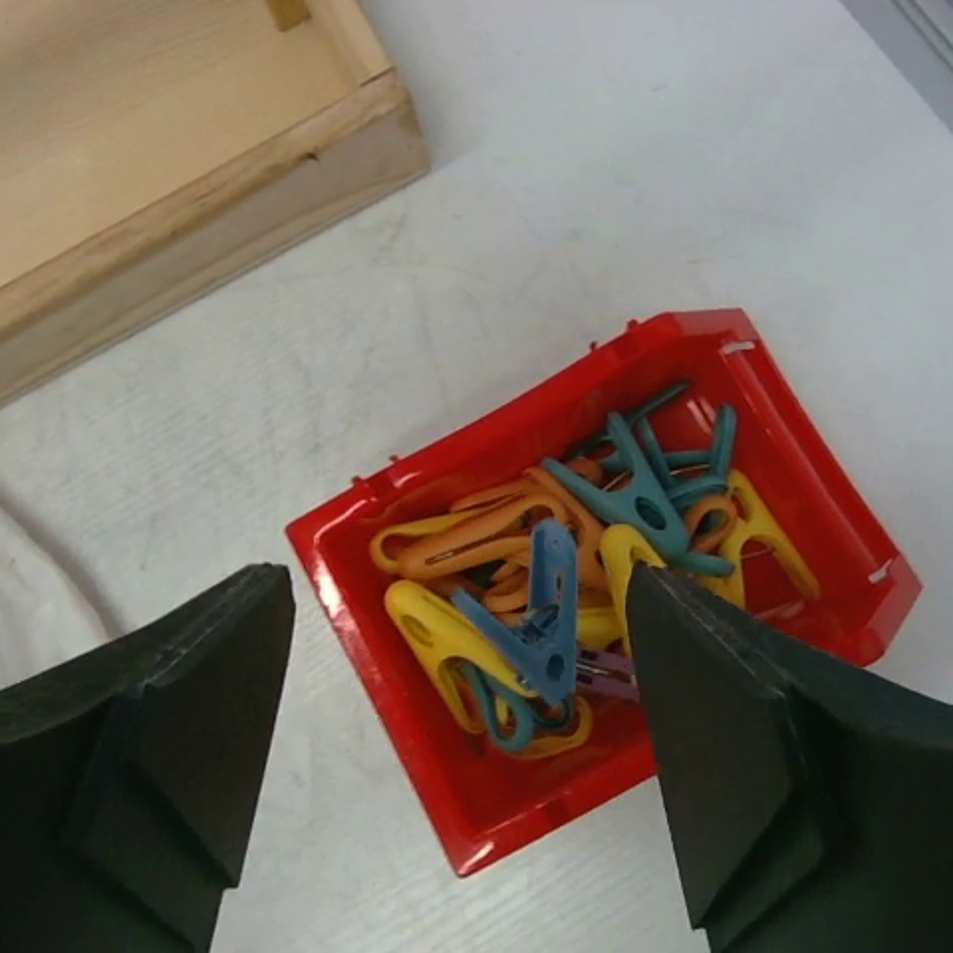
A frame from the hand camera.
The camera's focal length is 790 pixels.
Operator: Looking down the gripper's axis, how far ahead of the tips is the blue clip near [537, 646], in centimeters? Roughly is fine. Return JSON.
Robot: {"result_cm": 3}
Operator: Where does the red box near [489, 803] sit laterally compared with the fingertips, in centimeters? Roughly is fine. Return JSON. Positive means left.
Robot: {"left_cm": -1}
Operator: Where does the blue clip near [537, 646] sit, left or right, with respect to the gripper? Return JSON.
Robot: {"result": "right"}
